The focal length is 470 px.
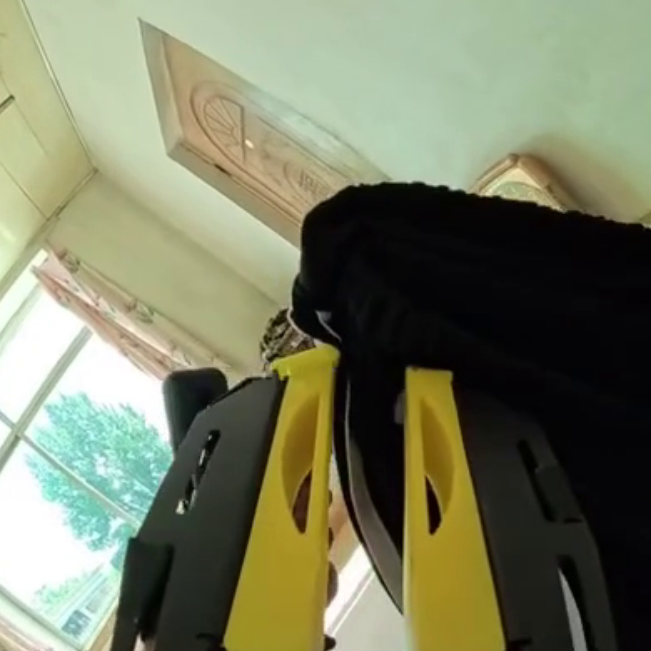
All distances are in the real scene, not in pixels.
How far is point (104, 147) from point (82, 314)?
1.205 metres

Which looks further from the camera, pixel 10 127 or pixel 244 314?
pixel 244 314

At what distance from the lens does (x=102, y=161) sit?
3166 mm

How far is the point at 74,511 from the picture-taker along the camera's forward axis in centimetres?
322.2

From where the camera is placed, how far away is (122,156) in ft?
9.411

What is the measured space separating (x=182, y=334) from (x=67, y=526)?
1802 mm

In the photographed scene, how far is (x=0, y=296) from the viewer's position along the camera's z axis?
3195 mm

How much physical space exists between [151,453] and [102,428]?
429 millimetres

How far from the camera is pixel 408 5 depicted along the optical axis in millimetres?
931

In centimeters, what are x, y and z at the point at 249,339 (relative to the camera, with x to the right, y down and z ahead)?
(-56.1, 9.8, 343.6)

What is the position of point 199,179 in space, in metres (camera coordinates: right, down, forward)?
(-0.705, -0.818, 2.533)

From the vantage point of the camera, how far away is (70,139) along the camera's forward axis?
2932 mm

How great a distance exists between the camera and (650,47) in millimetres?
651

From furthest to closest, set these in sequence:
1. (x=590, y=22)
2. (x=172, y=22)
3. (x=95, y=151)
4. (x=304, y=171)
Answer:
1. (x=95, y=151)
2. (x=304, y=171)
3. (x=172, y=22)
4. (x=590, y=22)

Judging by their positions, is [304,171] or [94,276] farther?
[94,276]

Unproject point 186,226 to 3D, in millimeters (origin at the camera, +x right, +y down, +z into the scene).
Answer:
(-1017, -731, 3339)

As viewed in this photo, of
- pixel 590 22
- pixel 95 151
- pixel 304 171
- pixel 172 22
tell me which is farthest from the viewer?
pixel 95 151

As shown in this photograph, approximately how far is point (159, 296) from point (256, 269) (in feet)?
2.556

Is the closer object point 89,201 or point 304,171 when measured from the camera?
point 304,171

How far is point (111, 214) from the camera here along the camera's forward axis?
11.220ft

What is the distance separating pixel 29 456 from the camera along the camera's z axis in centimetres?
322.9

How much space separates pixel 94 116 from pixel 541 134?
8.572 feet
